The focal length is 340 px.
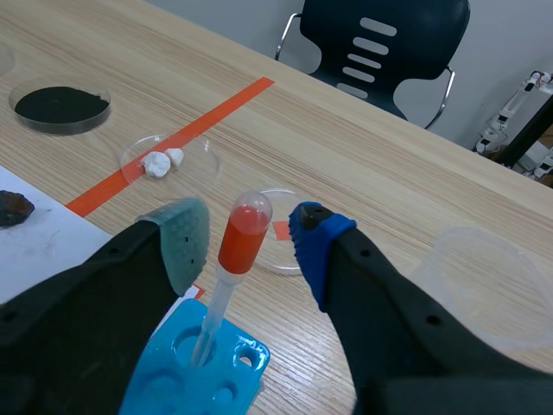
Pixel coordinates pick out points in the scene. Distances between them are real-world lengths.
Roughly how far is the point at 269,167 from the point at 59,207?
0.192m

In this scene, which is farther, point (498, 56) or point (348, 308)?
point (498, 56)

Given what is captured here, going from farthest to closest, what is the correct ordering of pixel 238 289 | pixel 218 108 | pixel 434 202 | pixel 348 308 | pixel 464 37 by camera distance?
pixel 464 37
pixel 218 108
pixel 434 202
pixel 238 289
pixel 348 308

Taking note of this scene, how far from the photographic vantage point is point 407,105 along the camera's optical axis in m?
1.467

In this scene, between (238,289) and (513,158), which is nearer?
(238,289)

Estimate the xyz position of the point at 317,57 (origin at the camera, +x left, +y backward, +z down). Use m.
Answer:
(-0.125, -1.172, -0.516)

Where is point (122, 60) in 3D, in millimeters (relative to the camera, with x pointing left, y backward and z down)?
(205, -431, -186)

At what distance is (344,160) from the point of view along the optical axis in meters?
0.394

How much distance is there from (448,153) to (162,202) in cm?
37.6

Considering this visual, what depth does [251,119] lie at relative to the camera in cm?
40.7

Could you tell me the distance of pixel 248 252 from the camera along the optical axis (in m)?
0.105

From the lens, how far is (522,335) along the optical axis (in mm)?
281

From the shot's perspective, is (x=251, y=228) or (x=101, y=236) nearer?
(x=251, y=228)

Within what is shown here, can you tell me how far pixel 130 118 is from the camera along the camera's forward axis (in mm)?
358

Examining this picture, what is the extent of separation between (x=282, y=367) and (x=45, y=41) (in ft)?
1.567

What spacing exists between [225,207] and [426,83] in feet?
4.465

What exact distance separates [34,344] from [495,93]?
183.4cm

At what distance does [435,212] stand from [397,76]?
2.705ft

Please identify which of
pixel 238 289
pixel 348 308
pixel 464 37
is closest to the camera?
pixel 348 308

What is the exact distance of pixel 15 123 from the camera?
1.043 ft

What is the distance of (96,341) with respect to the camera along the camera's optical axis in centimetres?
6.2

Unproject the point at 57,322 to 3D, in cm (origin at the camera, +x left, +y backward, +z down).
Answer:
(3.5, -5.2, 1.8)

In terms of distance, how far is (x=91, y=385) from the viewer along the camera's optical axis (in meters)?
0.061
